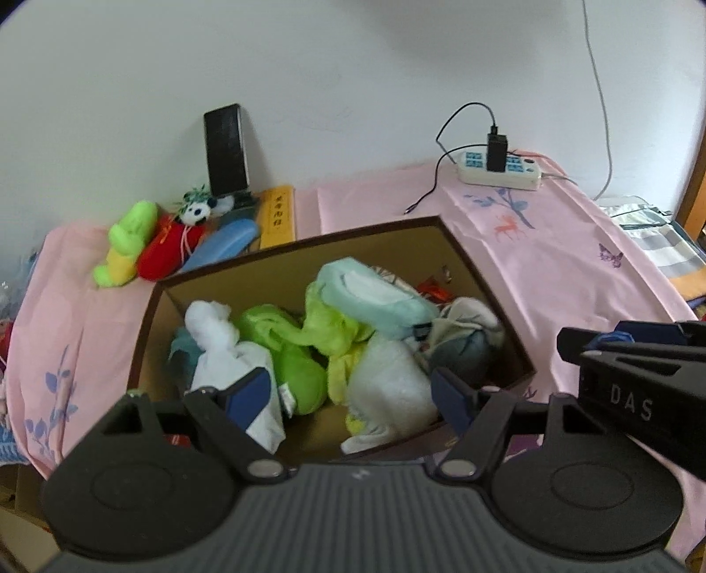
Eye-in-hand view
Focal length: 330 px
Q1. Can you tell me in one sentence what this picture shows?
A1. A black robotic gripper is positioned over an open box of soft items in green, white and pale blue, on a table with a pink patterned cloth.

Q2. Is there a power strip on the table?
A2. Yes, a white one.

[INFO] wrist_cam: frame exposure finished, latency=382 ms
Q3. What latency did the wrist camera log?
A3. 382 ms

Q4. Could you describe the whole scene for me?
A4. An open brown box full of soft, crumpled-looking items sits on a table covered with a pink cloth printed with plants and animals. Behind it are a few colorful soft toys, a dark upright rectangular object and a white power strip with a black plug, all against a pale wall. Black gripper parts fill the foreground, and another black part marked DAS is on the right.

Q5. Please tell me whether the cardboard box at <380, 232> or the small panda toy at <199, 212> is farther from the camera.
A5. The small panda toy, I'd say.

